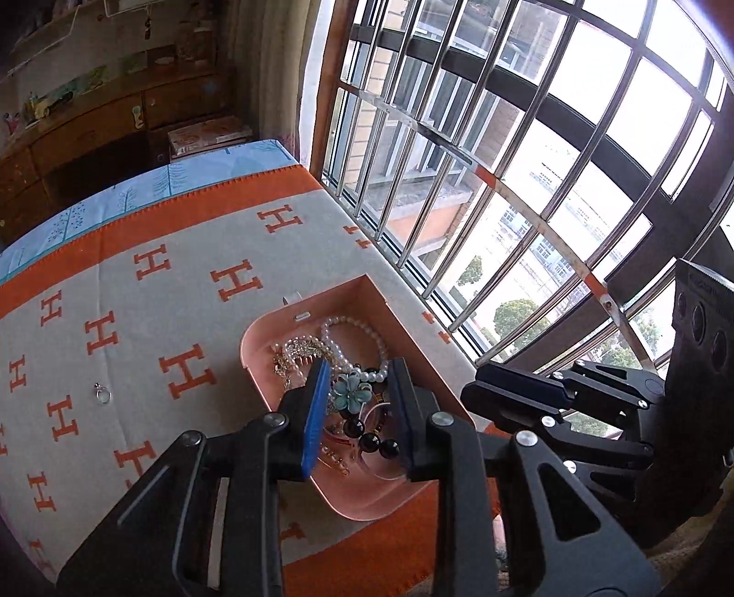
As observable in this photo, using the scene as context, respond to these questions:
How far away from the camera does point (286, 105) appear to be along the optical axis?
21.83 inches

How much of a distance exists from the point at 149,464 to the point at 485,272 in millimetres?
674

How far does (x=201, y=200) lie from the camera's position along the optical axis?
1.104ft

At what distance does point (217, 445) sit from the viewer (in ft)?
0.223

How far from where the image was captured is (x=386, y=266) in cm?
33.7

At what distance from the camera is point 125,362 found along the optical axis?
0.627 ft

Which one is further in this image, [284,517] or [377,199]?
[377,199]

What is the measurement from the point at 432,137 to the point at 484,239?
255 mm

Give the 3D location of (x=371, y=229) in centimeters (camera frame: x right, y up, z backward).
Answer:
(3.9, 18.6, -88.2)

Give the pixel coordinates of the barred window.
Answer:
(505, 184)

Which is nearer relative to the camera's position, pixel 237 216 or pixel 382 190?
pixel 237 216

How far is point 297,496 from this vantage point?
172 mm

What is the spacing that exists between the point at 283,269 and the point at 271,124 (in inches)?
21.24

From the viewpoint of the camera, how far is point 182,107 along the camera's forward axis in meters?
0.686

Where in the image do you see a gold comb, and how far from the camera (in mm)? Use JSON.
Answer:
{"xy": [298, 349], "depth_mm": 236}

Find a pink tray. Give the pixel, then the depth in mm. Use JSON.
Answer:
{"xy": [257, 335], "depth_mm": 212}

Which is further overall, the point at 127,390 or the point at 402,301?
the point at 402,301

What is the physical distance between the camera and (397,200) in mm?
770

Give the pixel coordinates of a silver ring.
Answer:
(103, 394)

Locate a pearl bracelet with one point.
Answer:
[353, 331]

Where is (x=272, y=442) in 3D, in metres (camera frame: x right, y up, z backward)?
(-0.025, -0.044, -0.069)

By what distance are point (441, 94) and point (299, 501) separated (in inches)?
28.42
